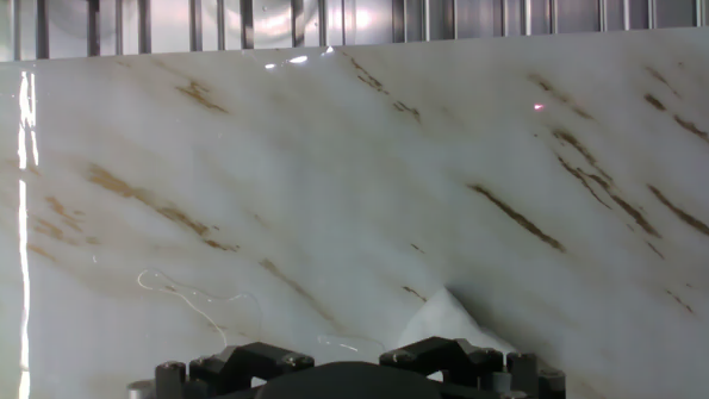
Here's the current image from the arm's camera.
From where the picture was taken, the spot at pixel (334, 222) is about 17 in away.
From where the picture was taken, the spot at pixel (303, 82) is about 17 in away.
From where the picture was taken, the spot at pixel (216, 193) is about 17 in away.
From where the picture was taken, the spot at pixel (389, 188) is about 17 in away.
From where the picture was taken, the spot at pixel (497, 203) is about 17 in away.
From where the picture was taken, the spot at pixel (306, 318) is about 17 in away.
